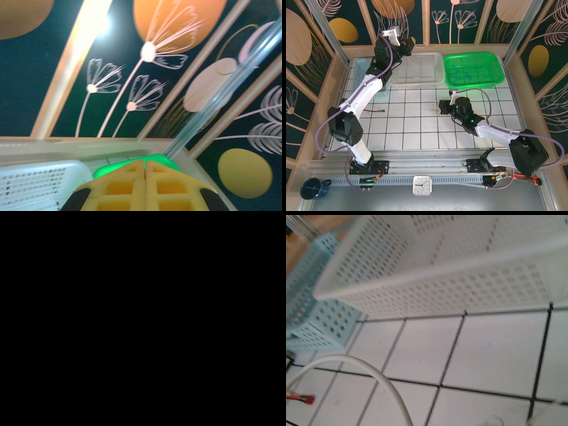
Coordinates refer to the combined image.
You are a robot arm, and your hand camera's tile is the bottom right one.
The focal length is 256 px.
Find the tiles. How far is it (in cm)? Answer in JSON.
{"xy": [481, 352], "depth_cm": 28.1}
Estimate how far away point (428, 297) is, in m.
0.294
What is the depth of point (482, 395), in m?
0.253
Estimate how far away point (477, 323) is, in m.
0.306
